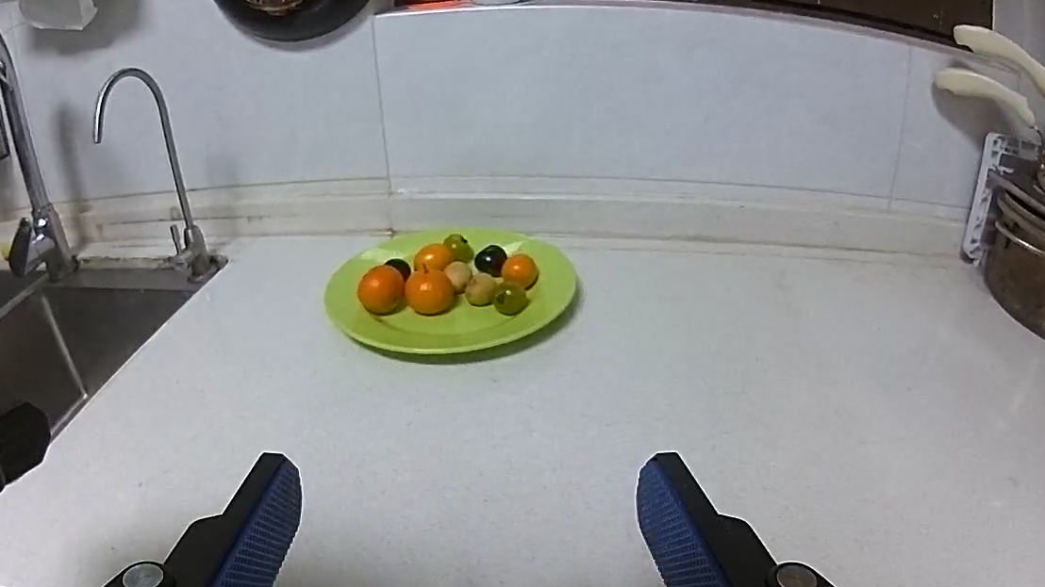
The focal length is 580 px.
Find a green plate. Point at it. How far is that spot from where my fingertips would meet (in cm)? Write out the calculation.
Where the fingertips would meet: at (473, 462), depth ≈ 12.9 cm
Green plate: at (537, 319), depth ≈ 45.2 cm
Ahead = object depth - fingertip depth = 45.2 - 12.9 = 32.3 cm
Right of the fingertips ≈ 5.2 cm
Down from the fingertips ≈ -2.3 cm
Total distance = √(ahead² + right² + down²) = √(32.3² + 5.2² + (-2.3)²) = 32.8 cm
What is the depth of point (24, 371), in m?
0.605
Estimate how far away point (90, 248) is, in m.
0.730
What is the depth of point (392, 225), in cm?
65.6
